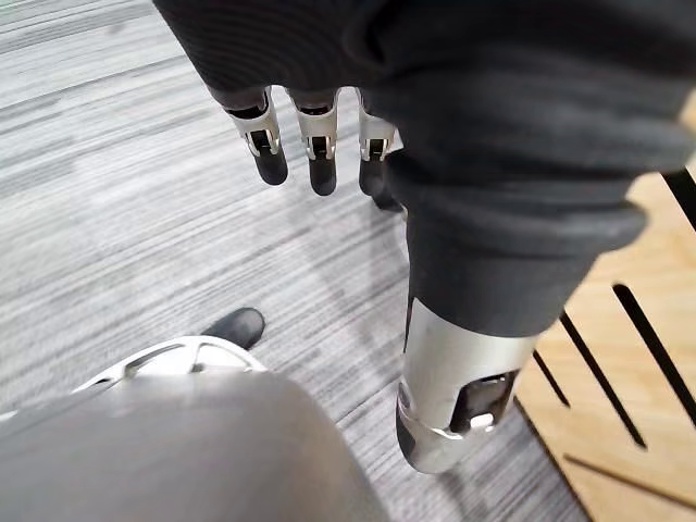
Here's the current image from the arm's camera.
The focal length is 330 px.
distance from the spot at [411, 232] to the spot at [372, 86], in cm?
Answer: 3.3 centimetres
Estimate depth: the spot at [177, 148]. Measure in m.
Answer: 0.605 metres
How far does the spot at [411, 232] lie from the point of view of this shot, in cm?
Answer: 7.6 centimetres
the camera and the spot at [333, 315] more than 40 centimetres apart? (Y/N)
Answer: Y
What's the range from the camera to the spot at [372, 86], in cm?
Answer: 7.1 centimetres
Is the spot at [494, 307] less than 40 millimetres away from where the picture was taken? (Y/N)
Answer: N
